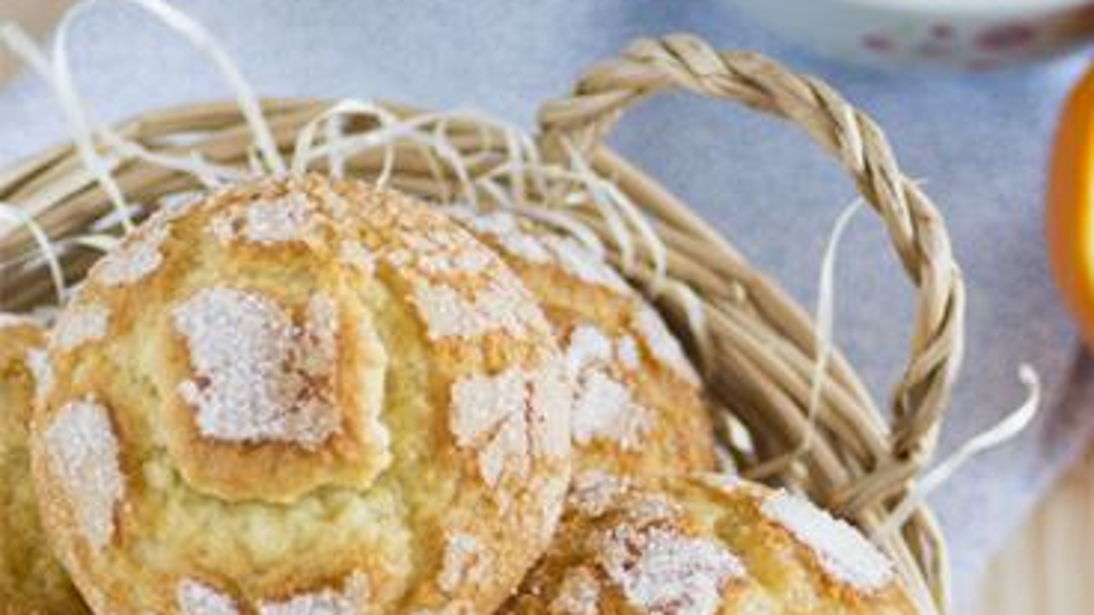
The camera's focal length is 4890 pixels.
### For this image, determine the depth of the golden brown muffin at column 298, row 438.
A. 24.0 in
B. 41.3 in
A

